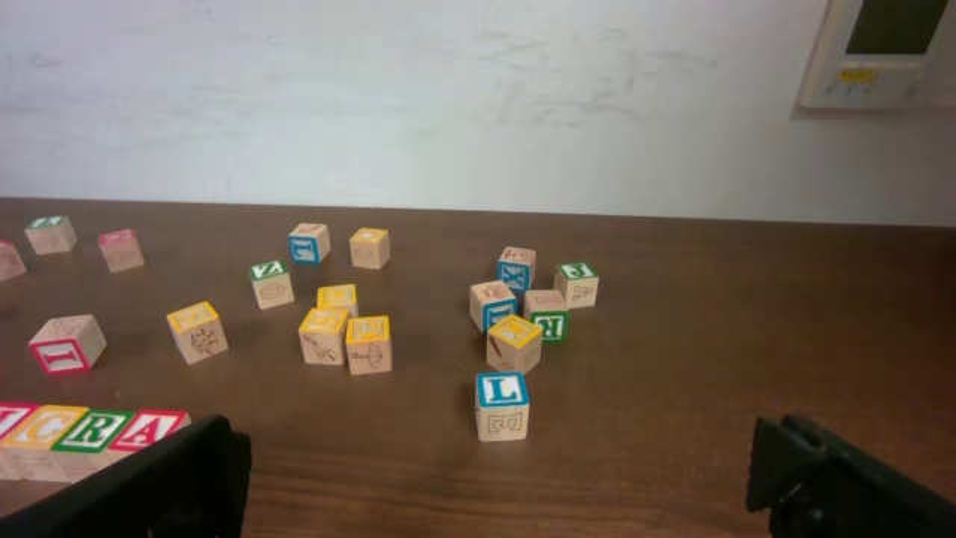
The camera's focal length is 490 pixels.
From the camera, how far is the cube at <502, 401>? 29.4cm
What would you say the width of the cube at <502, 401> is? 3.3cm
